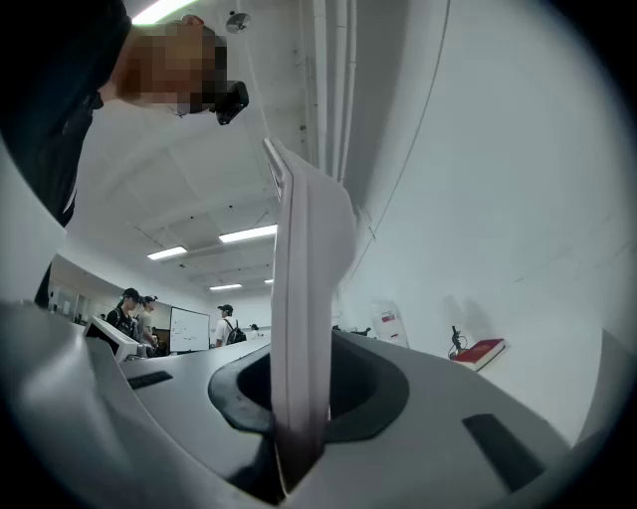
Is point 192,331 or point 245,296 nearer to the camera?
point 192,331

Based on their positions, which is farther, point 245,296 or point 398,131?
point 245,296

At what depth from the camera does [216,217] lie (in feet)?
10.128

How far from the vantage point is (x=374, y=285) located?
2.191 m

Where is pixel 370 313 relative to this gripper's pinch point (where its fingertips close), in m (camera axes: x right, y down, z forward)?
(0.656, 0.681, 1.590)

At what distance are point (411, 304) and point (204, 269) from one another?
574.5cm

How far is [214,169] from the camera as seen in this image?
7.388 ft

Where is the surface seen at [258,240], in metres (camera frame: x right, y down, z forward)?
(-1.542, -0.347, 3.776)

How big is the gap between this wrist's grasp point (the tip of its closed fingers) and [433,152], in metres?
1.242

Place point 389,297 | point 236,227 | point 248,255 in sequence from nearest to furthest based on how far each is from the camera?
point 389,297
point 236,227
point 248,255

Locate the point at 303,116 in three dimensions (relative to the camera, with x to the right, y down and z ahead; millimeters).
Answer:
(-226, -2192, 1913)

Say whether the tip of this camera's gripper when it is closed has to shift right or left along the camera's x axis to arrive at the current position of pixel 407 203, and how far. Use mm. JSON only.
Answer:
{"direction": "right", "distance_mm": 798}

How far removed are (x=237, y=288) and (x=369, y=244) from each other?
17.557ft

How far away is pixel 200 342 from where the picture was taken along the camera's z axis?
2.596 m

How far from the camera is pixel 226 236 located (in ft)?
8.236

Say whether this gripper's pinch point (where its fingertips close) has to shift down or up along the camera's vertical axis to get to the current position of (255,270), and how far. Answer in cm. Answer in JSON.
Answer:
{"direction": "down", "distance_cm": 54.9}

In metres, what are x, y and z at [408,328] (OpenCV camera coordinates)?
(0.965, 0.797, 1.350)

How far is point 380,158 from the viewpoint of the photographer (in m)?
1.406

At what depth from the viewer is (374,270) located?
83.98 inches

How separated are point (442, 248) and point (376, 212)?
3.443ft

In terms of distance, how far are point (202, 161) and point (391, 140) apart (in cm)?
298.2

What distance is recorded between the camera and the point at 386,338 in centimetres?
144.9

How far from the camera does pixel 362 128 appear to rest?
1576mm

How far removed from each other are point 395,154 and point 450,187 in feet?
2.257

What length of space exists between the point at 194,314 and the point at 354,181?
4459 millimetres

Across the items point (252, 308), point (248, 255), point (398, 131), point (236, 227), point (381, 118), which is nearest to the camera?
point (398, 131)

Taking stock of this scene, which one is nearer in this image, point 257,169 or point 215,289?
point 257,169
